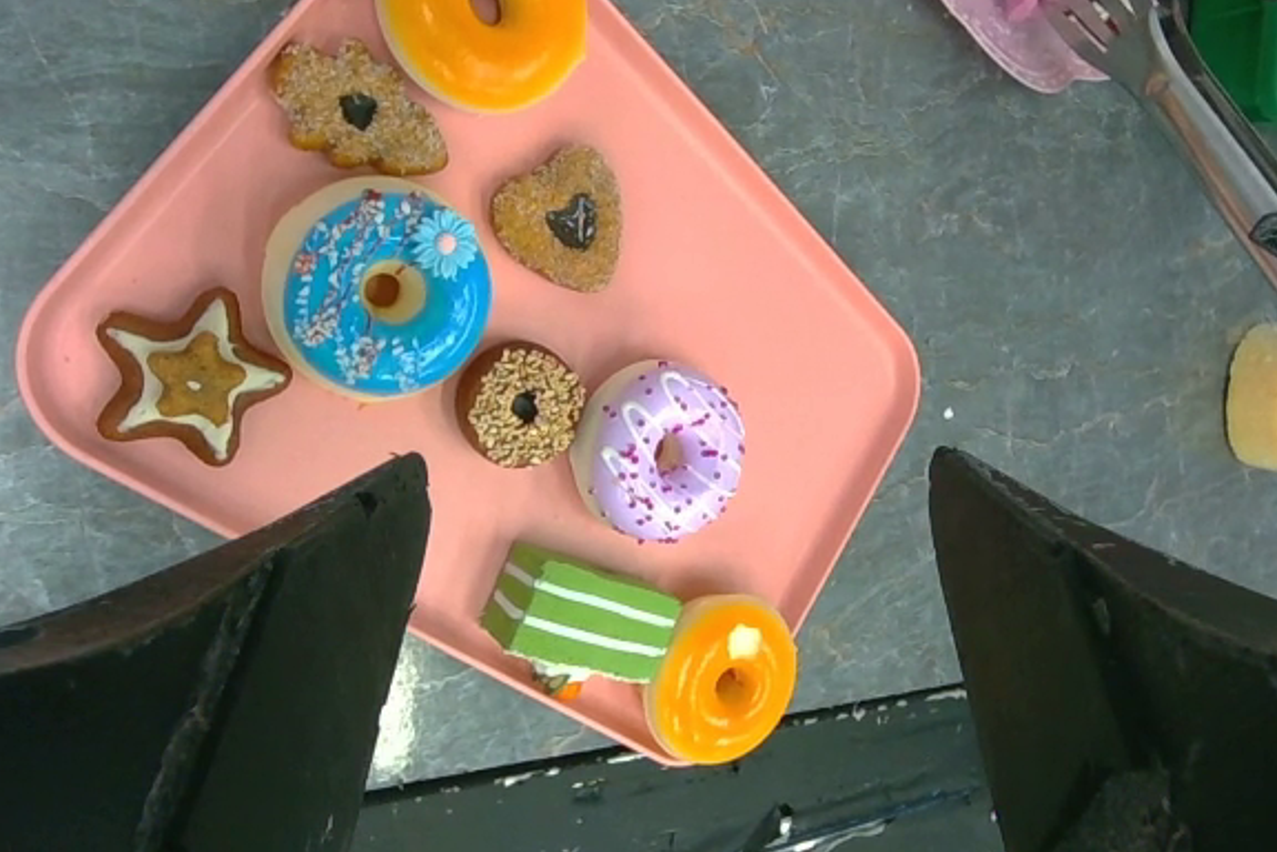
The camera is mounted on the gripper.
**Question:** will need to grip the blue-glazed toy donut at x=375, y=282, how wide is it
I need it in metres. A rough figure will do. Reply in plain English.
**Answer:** 0.07 m, roughly.

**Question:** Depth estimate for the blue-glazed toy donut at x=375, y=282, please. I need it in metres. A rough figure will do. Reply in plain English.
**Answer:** 0.28 m.

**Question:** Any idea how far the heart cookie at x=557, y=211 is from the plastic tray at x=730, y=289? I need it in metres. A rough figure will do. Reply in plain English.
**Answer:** 0.09 m or so.

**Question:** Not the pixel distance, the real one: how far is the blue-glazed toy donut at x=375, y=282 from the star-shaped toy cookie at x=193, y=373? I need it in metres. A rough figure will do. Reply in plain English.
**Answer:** About 0.06 m, straight-line.

